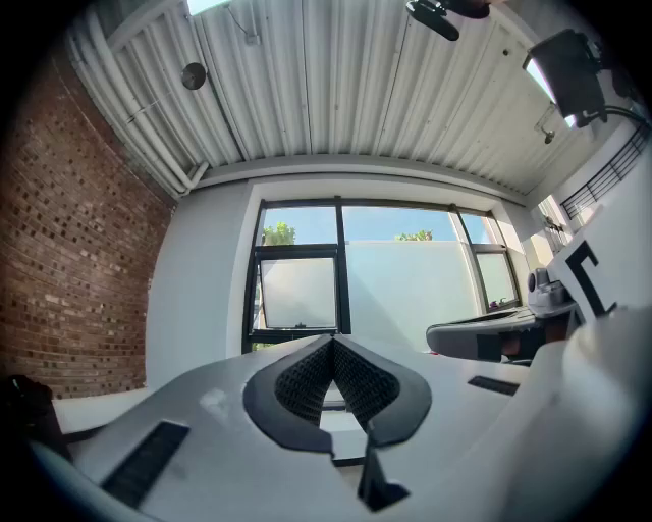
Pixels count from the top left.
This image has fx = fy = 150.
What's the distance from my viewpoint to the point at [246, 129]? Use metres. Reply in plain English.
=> The depth is 1.16 metres.
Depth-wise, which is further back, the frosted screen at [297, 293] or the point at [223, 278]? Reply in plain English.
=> Looks like the frosted screen at [297, 293].
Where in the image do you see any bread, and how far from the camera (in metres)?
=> This photo doesn't show any bread.
